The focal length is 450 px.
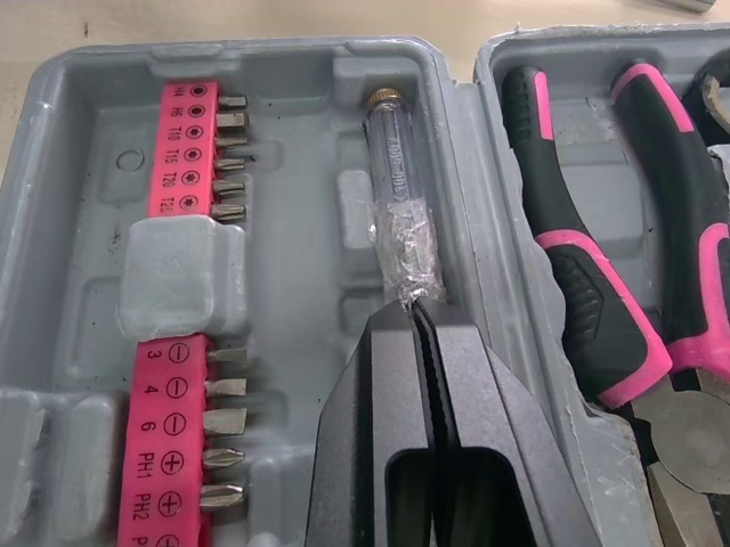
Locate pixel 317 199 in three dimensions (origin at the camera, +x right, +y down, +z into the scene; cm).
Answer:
(-1.4, -2.1, 13.0)

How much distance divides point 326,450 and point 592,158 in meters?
0.123

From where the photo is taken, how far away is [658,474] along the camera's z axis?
9.8 cm

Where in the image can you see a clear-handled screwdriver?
(394, 181)

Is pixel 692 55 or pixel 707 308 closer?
pixel 707 308

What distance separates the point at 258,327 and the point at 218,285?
0.048 feet

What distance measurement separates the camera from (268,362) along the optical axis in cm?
11.0

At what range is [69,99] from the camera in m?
0.130

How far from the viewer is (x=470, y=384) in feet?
0.216

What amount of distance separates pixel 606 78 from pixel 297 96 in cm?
10.4

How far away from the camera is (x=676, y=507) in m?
0.096

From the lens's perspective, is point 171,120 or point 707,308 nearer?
point 707,308

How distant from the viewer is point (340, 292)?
11.7cm

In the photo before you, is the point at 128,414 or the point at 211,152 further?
the point at 211,152

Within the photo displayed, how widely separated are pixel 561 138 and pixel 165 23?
0.149m

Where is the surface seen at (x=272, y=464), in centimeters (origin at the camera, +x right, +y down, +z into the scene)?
(-2.1, 4.3, 9.9)

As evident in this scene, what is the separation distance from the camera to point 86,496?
0.304 ft

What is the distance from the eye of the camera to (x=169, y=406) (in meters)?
0.098
